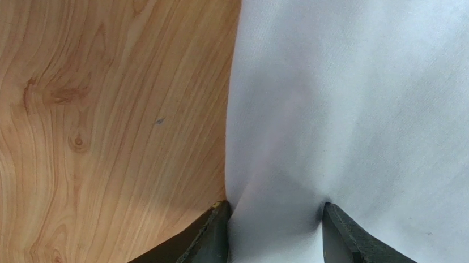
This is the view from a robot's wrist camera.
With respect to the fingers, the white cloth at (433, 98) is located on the right.
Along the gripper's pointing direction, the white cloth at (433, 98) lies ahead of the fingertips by 14 mm.
